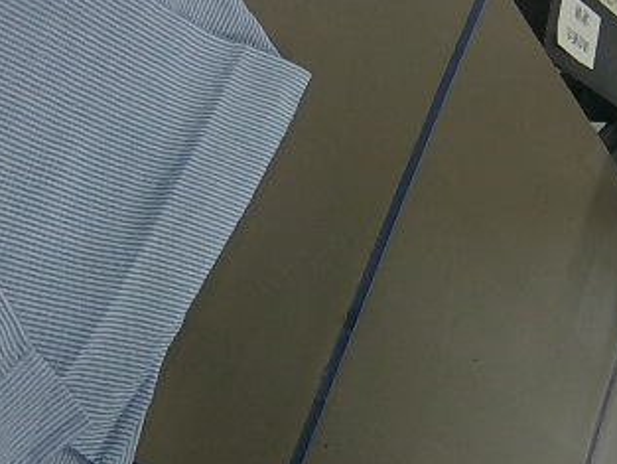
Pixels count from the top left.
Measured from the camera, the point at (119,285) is 40.7 cm away.
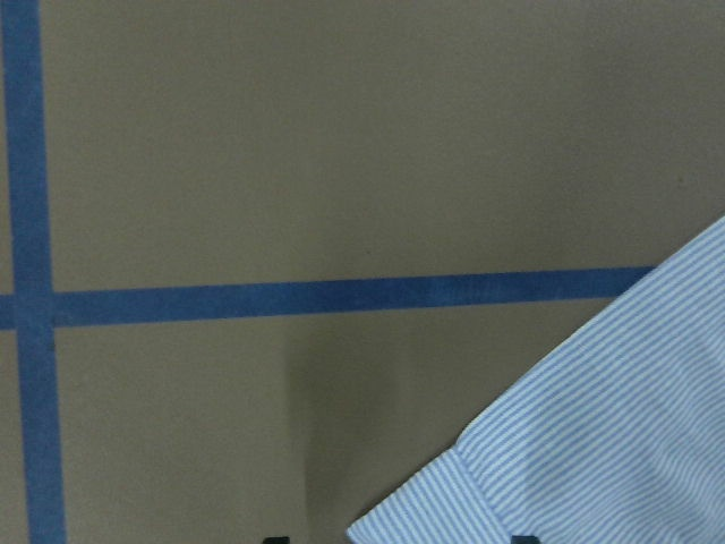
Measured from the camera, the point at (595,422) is 17.6 cm away.
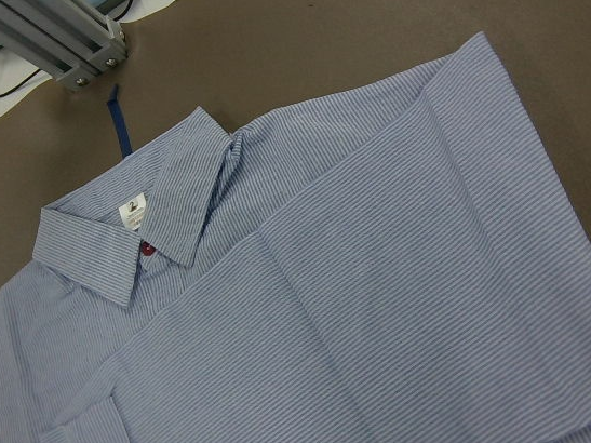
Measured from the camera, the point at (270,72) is 37.8 cm away.
